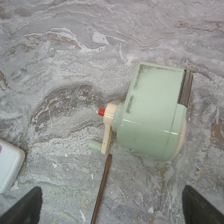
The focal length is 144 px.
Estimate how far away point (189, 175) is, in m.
0.17
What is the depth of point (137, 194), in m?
0.17
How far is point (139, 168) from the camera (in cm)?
17.7
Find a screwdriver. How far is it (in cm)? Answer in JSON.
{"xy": [99, 198], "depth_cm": 16.8}
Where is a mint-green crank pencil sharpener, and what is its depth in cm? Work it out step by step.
Position in the image: (152, 119)
Opposite edges: (106, 106), (186, 115)
Span in the image = sqrt((186 - 106)**2 + (115 - 106)**2) = 81 px
Physical span ~ 8.2 cm
Distance = focal length * physical span / span in the image = 144 * 8.2 / 81 = 14.6 cm
